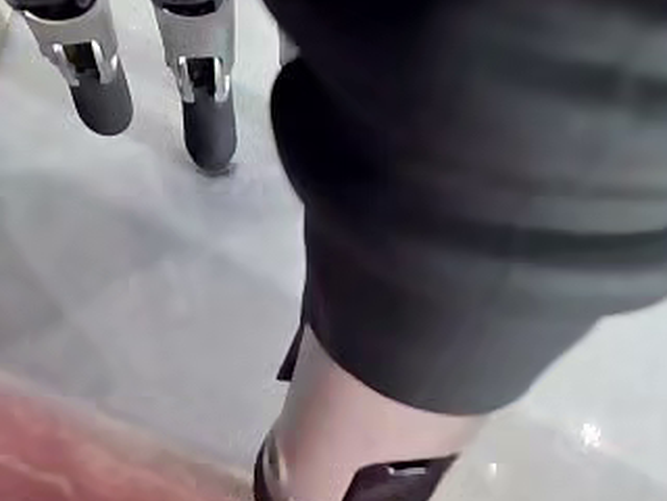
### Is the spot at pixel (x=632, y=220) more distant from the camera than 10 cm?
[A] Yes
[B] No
B

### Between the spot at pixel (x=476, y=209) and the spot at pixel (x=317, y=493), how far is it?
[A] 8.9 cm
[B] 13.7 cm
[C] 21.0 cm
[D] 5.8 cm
D

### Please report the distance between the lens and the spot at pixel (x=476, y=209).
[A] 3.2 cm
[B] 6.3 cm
B

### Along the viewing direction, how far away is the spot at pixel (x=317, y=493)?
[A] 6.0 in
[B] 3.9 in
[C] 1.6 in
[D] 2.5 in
B

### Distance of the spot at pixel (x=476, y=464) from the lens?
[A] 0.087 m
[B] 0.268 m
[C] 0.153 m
C

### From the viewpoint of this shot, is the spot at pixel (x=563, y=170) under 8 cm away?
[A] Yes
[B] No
A

